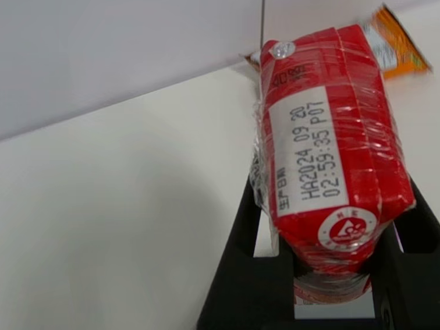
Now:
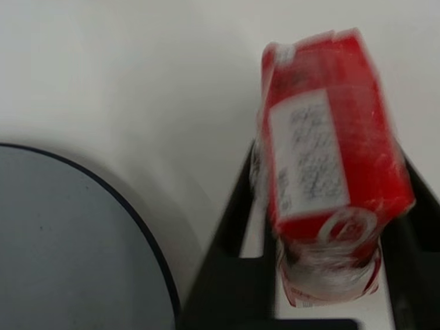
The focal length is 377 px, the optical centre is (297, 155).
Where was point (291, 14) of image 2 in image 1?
[431, 156]
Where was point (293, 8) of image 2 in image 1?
[429, 152]
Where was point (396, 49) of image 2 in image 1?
out of view
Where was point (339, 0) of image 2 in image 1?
out of view
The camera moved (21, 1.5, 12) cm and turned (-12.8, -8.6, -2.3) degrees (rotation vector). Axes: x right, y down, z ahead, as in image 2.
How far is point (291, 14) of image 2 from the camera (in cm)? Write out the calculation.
Match in image 1: (431, 156)
Lens distortion: small
With the camera's turn undone = (431, 156) rotated by (12.8, 8.6, 2.3) degrees = (505, 74)
Parallax in x = 505 - 291 = 214 px
Pixels from centre = 505 - 297 = 208 px
Depth = (focal length * move right - pixels from centre * move ahead) / parallax = (377 * 21 - 208 * 12) / 214 = (7917 - 2496) / 214 = 5421 / 214 = 25.3 cm
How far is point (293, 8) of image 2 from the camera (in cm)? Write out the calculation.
Match in image 1: (429, 152)
Lens distortion: small
With the camera's turn undone = (429, 152) rotated by (12.8, 8.6, 2.3) degrees = (503, 70)
Parallax in x = 503 - 293 = 210 px
Pixels from centre = 503 - 297 = 206 px
Depth = (focal length * move right - pixels from centre * move ahead) / parallax = (377 * 21 - 206 * 12) / 210 = (7917 - 2472) / 210 = 5445 / 210 = 25.9 cm
